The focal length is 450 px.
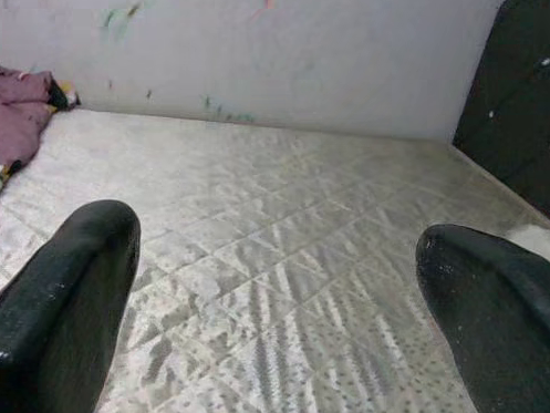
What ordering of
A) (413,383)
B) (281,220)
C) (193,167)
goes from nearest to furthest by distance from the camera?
(413,383), (281,220), (193,167)

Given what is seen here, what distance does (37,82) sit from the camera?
1153 millimetres

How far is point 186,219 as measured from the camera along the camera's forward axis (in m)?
0.85

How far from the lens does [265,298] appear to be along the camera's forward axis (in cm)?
69.4

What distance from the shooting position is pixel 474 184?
1.24 m

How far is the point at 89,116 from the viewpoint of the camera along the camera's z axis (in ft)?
4.00

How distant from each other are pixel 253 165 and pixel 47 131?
531 millimetres

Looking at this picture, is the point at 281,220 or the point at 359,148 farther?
the point at 359,148

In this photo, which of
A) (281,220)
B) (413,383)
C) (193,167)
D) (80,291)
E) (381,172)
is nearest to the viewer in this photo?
(80,291)

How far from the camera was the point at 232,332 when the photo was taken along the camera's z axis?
62.1cm

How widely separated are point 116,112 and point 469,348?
1.34m

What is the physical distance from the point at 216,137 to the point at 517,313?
1200 mm

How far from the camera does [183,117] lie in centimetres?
135.6

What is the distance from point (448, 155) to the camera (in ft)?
4.61

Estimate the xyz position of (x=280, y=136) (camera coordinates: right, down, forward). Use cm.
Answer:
(1.5, -20.5, 132.3)

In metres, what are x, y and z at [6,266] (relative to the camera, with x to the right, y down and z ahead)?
(-0.411, 0.092, 0.658)

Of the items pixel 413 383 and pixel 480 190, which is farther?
pixel 480 190

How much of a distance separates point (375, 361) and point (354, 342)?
39 mm

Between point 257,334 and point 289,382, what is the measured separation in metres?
0.09

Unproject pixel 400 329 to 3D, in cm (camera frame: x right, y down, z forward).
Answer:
(18.9, 18.7, 68.6)

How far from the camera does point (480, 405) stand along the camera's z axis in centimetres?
8.1

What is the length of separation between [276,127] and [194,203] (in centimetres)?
56.4
